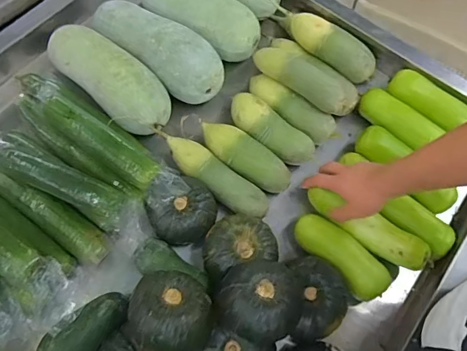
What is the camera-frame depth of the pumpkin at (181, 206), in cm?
63.4
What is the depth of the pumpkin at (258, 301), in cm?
54.0
